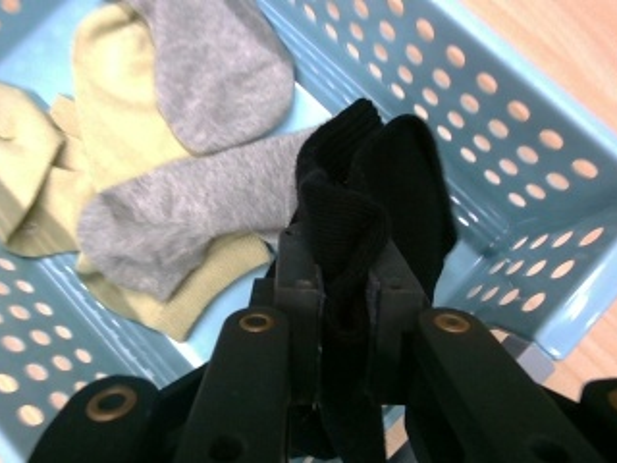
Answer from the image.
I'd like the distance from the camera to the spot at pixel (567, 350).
12.7 cm
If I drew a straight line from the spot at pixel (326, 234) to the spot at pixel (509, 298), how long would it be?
10.0 cm
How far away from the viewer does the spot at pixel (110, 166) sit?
21.4 cm
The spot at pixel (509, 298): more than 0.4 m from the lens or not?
No
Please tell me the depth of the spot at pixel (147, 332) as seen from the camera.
21.0 cm
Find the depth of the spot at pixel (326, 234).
9.4 cm
